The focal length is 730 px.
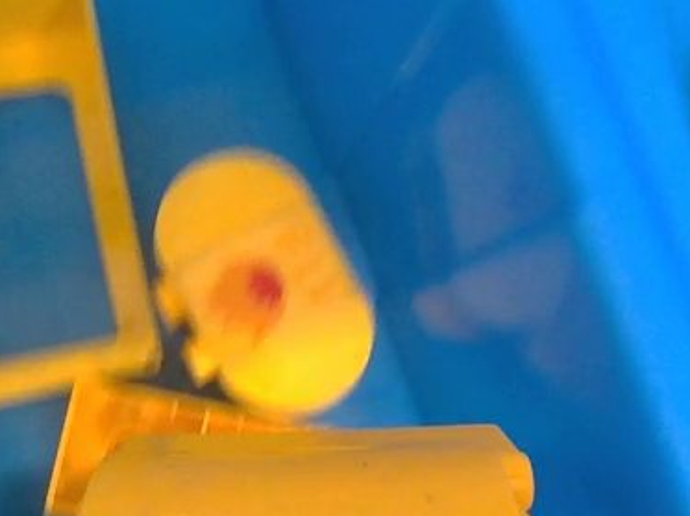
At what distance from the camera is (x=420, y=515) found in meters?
0.06

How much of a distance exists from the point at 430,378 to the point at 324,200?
57 mm

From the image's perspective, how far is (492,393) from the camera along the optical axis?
146 mm

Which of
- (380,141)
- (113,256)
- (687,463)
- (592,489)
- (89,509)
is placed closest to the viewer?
(89,509)

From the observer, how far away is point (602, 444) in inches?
4.38

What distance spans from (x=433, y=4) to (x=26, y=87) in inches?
4.78

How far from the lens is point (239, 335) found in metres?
0.16

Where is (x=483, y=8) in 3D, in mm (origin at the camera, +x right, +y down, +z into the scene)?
(19, -35, 106)

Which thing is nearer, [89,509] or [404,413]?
[89,509]

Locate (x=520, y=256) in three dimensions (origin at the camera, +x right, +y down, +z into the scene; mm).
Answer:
(28, 0, 119)

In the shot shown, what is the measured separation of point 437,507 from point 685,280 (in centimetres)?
5.5

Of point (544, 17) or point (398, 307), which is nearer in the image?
point (544, 17)

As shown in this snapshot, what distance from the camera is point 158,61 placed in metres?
0.20

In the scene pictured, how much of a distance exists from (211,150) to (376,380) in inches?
3.04

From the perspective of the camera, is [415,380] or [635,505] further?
[415,380]

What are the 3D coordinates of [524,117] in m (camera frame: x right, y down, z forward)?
(0.025, -0.019, 0.105)

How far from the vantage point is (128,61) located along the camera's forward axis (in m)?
0.20

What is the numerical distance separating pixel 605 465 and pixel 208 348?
0.286ft

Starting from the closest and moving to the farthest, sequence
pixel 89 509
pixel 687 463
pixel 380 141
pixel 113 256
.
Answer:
1. pixel 89 509
2. pixel 687 463
3. pixel 380 141
4. pixel 113 256

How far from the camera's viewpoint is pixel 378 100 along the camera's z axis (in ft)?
0.51

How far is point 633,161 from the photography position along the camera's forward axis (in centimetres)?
10.1

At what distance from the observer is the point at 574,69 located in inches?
3.97

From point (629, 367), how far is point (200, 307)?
95 millimetres
